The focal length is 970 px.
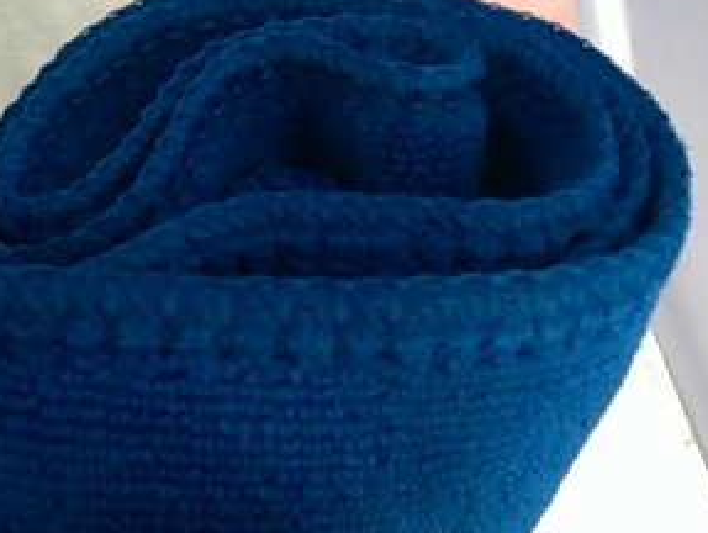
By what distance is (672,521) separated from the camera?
0.693 meters

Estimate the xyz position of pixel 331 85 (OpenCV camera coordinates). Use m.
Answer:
(-0.002, -0.015, 0.085)

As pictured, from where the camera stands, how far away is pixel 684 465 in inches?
26.89

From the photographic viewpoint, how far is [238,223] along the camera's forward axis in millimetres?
70

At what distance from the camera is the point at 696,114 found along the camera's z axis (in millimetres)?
453

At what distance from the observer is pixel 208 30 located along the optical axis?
92mm

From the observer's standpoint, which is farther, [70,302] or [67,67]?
[67,67]

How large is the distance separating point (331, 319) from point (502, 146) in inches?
1.48

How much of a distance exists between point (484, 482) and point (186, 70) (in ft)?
0.141

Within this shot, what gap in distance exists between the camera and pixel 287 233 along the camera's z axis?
0.069 metres

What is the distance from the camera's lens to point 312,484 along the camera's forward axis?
0.063 m

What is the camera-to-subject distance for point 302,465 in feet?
0.202

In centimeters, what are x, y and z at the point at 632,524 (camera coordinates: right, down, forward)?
(19.2, 17.7, 64.9)

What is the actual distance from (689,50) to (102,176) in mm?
392

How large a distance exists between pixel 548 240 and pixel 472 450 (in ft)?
0.054

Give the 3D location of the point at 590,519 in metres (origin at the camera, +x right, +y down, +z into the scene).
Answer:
(0.153, 0.163, 0.609)

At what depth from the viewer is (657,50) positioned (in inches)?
17.29

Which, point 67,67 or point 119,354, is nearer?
point 119,354
